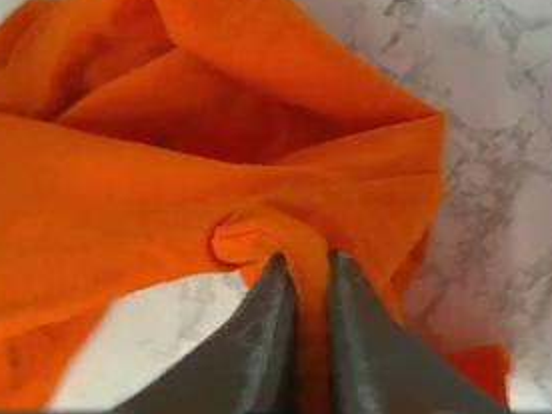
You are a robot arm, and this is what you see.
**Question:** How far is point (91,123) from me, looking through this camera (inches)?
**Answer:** ~10.7 in.

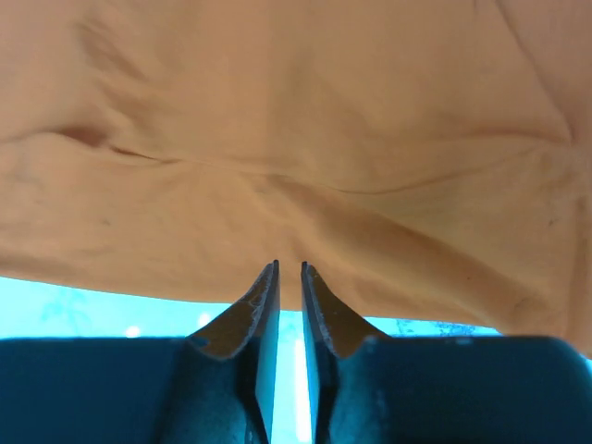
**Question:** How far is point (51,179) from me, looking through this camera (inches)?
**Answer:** ~9.6 in.

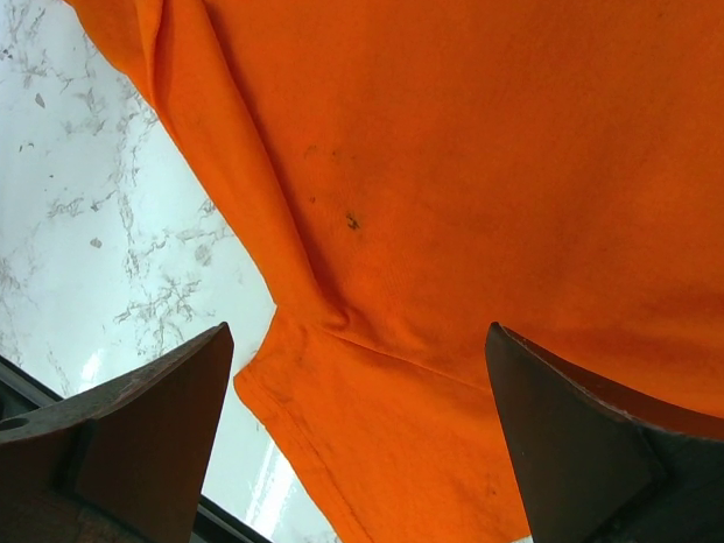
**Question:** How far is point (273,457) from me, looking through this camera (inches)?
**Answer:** ~11.4 in.

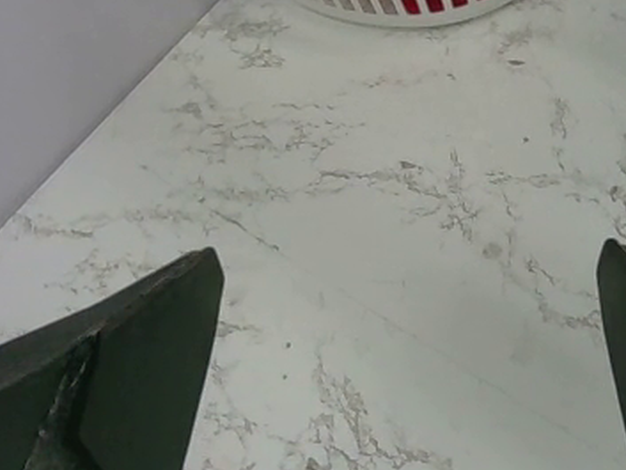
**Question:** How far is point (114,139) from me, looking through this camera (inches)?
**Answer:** ~27.4 in.

